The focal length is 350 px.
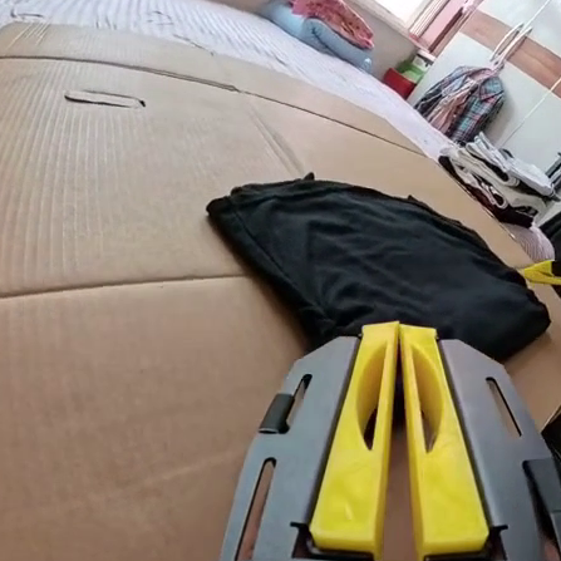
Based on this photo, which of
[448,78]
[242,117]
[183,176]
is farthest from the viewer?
[448,78]

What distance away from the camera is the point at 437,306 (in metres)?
0.423

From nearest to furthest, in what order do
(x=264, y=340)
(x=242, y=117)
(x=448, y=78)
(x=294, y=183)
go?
(x=264, y=340)
(x=294, y=183)
(x=242, y=117)
(x=448, y=78)

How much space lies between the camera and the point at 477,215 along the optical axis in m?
0.965

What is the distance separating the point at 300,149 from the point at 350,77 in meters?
1.704

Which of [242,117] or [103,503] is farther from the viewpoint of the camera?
[242,117]

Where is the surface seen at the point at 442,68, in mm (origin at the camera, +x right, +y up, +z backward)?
(1431, 2164, -2940)

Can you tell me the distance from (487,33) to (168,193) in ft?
11.929

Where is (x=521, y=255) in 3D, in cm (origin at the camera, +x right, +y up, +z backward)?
(72.1, 9.7, -90.8)

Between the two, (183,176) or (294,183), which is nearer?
(183,176)

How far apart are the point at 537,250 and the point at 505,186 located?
42.4cm

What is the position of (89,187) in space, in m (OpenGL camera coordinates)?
(-0.211, 0.102, -0.366)

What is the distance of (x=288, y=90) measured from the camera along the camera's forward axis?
995 mm

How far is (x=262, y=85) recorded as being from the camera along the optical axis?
3.018 feet

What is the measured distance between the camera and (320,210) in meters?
0.498

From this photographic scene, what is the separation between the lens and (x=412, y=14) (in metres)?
3.272

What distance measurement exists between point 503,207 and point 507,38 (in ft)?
8.273

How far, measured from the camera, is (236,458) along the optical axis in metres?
0.225

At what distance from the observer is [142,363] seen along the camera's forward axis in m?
0.253

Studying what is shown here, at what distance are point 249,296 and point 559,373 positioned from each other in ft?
1.909

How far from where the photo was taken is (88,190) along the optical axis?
36.3 cm

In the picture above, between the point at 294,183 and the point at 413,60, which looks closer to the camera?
the point at 294,183

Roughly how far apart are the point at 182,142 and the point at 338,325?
0.380 m
